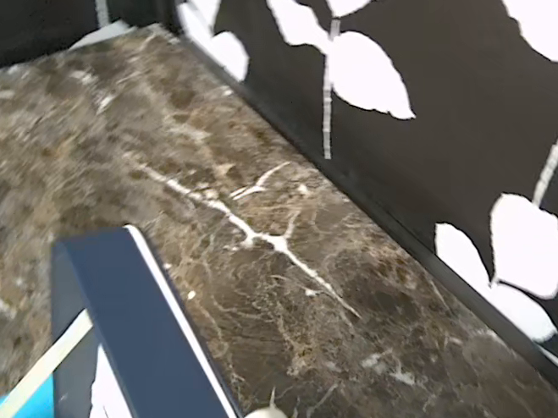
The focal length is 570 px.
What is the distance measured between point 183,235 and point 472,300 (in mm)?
258

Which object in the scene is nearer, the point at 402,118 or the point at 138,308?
the point at 138,308

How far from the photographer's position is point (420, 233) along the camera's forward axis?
1.702 ft

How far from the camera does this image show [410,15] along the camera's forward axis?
0.42 metres

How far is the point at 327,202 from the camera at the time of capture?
55.2cm

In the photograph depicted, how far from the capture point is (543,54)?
0.34 metres

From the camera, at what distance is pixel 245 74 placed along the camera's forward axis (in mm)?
681

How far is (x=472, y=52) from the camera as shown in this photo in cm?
38.4

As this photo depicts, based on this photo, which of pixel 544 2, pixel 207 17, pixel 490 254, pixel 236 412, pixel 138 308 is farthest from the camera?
pixel 207 17

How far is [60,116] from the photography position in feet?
2.08

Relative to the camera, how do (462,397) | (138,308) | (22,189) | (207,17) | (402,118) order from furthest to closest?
(207,17), (22,189), (402,118), (462,397), (138,308)

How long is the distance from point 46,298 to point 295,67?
0.29 metres

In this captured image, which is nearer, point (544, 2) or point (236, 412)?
point (236, 412)

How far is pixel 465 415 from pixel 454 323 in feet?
0.25

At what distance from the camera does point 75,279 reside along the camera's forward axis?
236mm

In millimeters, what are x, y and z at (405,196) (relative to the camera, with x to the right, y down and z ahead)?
(120, -11, 517)

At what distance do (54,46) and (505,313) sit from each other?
57.2 cm

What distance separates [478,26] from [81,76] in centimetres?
46.0

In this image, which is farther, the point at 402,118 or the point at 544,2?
the point at 402,118

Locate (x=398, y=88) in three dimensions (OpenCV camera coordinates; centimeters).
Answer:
(10.3, -9.5, 46.7)

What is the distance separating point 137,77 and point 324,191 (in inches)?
10.14

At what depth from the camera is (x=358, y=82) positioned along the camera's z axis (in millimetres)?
509

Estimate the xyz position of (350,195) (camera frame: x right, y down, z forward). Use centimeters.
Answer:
(7.7, -1.3, 57.0)
